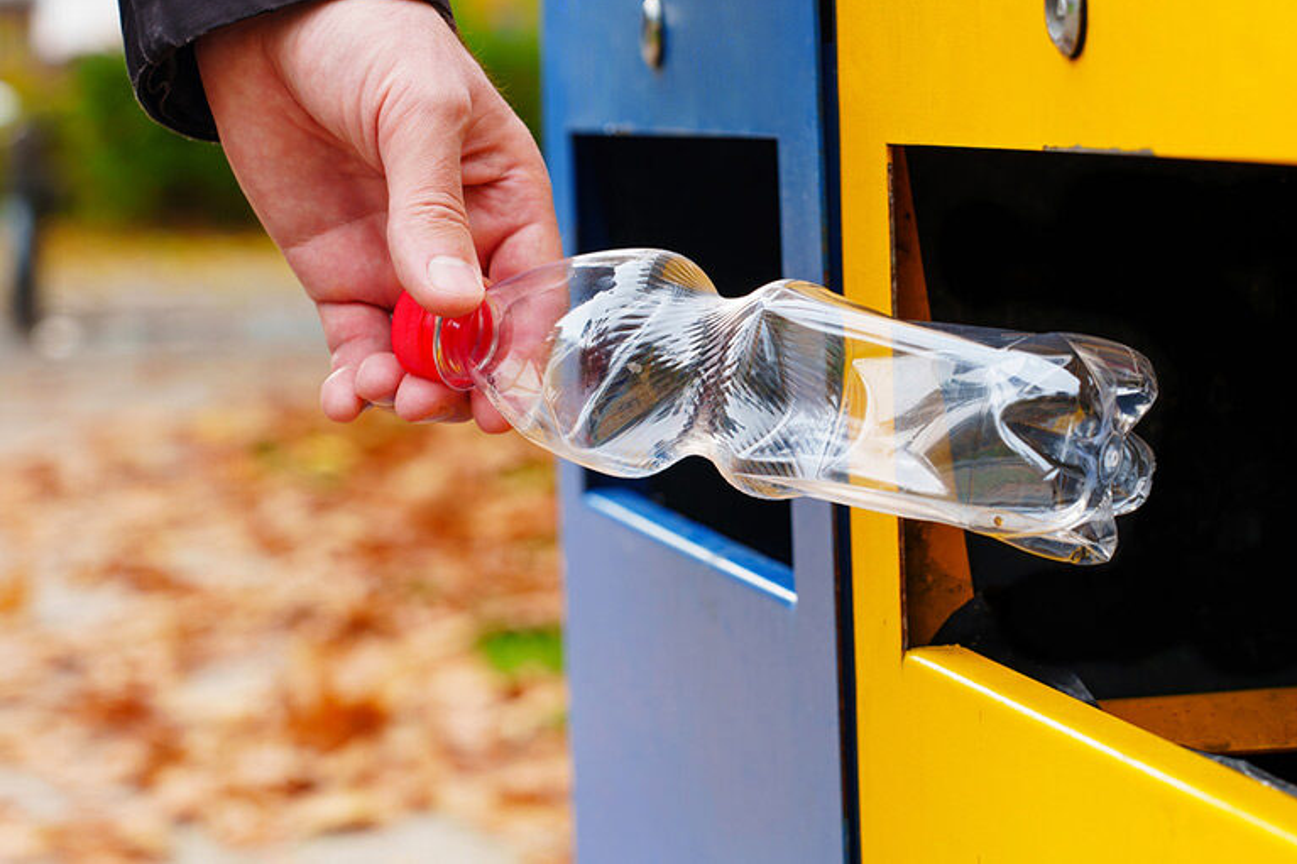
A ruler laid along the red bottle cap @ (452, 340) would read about 3.0 cm.
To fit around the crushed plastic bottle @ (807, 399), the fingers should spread 6.1 cm.
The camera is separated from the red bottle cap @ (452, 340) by 85.3 cm.
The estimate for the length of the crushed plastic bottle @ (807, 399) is 22.8 cm.
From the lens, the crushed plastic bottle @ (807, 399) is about 87.6 cm away.
